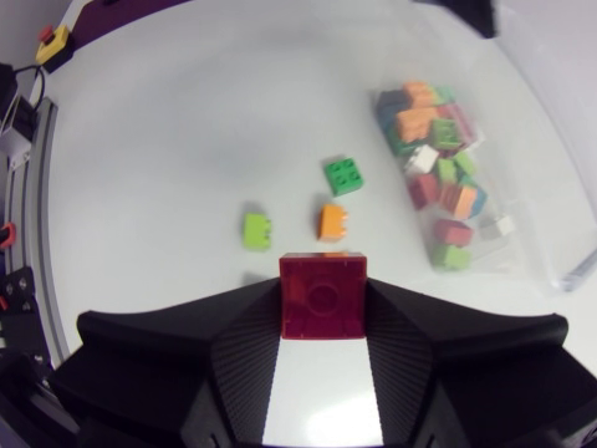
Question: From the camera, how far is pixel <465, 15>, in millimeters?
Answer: 101 mm

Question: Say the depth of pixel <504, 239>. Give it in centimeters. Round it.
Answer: 16 cm

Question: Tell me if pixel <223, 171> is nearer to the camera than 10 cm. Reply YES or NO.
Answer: NO

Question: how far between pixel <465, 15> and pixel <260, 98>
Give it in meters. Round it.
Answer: 0.27 m

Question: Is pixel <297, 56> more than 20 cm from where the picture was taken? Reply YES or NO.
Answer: YES

